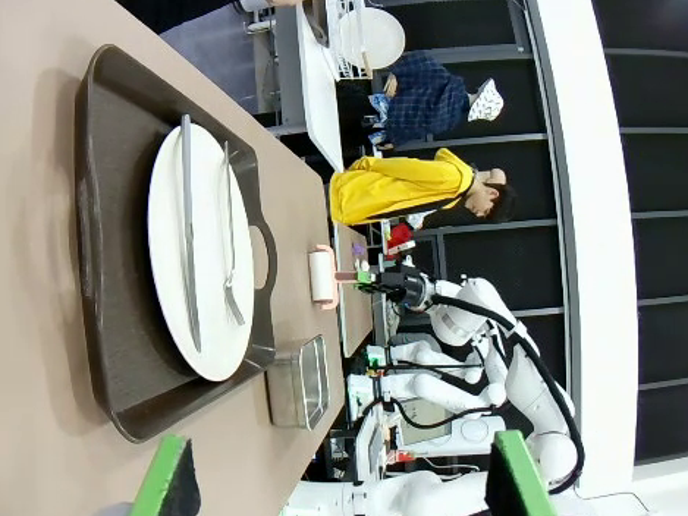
in the picture how much farther away pixel (527, 153) is than pixel (34, 358)
(in inches) Answer in a sentence.
=> Taking pixel (34, 358) as the reference, pixel (527, 153) is farther away by 175.6 inches.
in the picture how much farther away pixel (247, 447) is than pixel (96, 3)
(in inches) Answer in a sentence.
=> Taking pixel (96, 3) as the reference, pixel (247, 447) is farther away by 9.8 inches.
in the picture how much farther away pixel (583, 40) is than pixel (182, 137)
(in inches) Answer in a sentence.
=> Taking pixel (182, 137) as the reference, pixel (583, 40) is farther away by 152.7 inches.
What's the distance between pixel (182, 137) and pixel (527, 153)? (in inches) Answer in a sentence.
=> The 3D distance between pixel (182, 137) and pixel (527, 153) comes to 186.3 inches.
Quick one: depth of pixel (233, 434)? (in inches) Answer in a sentence.
=> The camera is separated from pixel (233, 434) by 22.8 inches.
What's the length of the vector from pixel (233, 434) to pixel (583, 40)? (in inches) Answer in a sentence.
=> distance from pixel (233, 434) to pixel (583, 40) is roughly 196.2 inches
